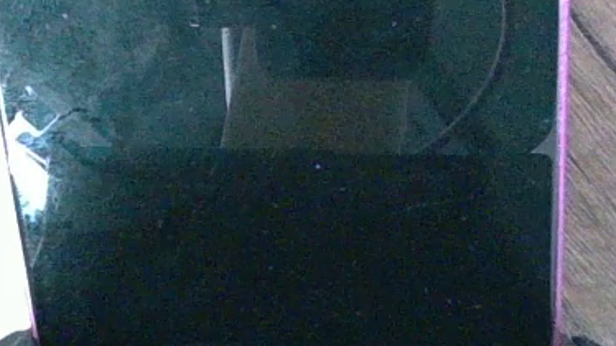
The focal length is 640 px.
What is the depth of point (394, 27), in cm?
8.1
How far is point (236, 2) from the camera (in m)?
0.082
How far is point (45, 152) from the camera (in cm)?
8.6
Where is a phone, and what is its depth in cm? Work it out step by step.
Position in the image: (280, 68)
Opposite edges: (14, 188), (562, 188)
Span in the image = 562 - 14 = 548 px
Physical span: about 7.3 cm
Distance = focal length * physical span / span in the image = 640 * 7.3 / 548 = 8.5 cm
